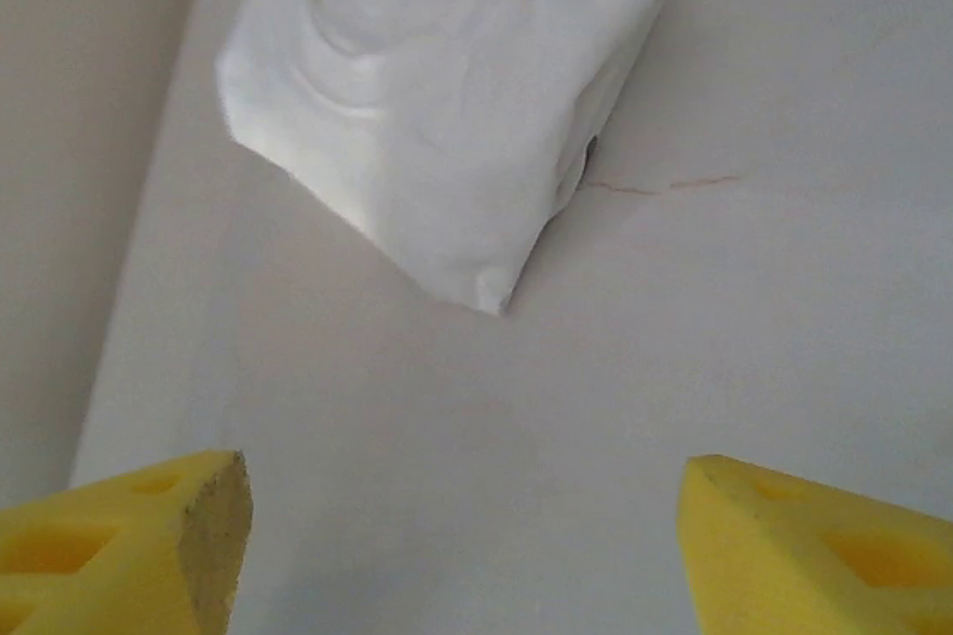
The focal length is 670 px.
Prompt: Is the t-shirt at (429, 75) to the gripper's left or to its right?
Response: left

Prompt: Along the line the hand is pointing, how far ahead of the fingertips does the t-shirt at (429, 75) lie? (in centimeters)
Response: 21.6

